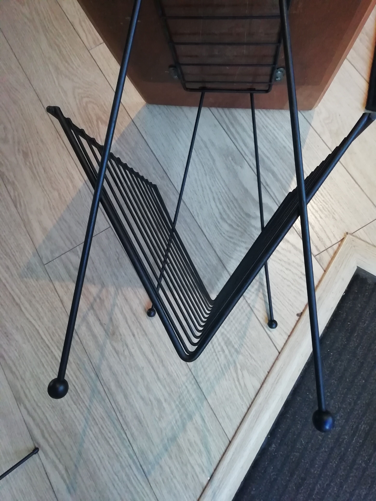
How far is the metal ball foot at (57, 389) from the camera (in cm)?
39.3
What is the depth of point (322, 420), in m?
0.357
